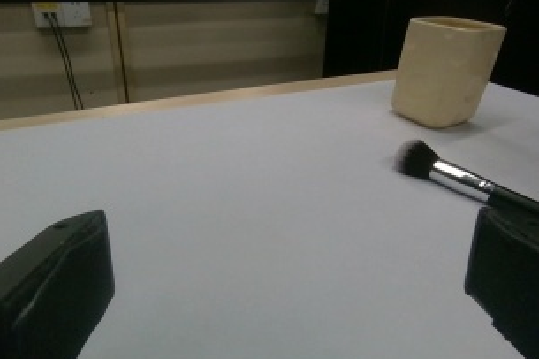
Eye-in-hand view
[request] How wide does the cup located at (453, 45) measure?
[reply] 3.9 in
